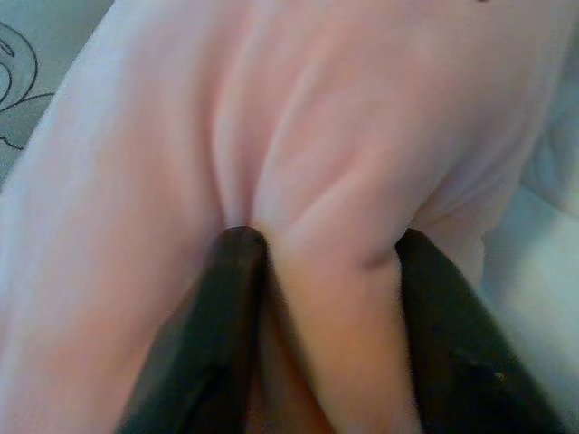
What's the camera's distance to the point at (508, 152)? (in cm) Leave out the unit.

9.7

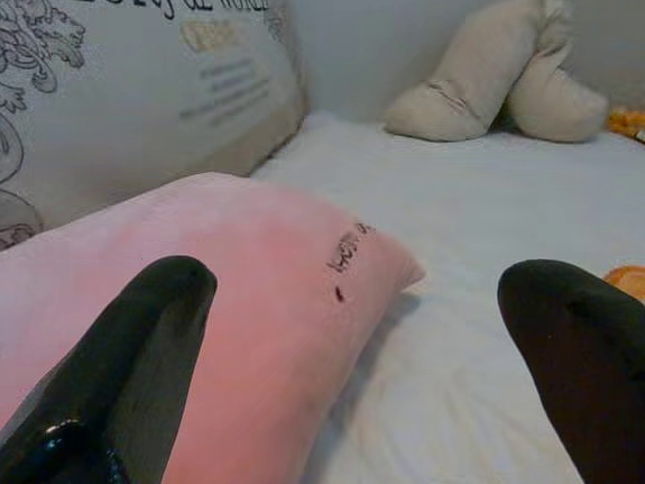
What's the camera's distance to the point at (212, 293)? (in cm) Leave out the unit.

10.6

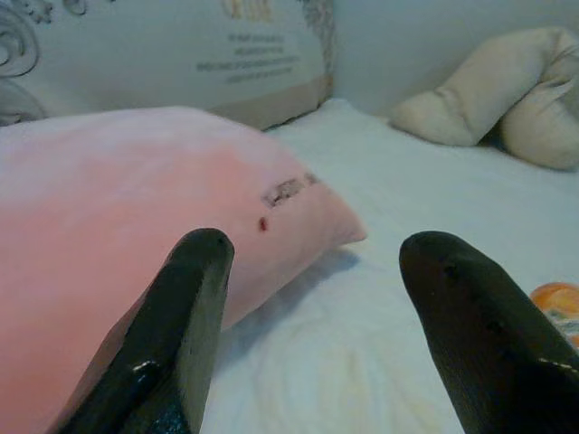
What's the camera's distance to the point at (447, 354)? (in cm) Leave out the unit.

8.1

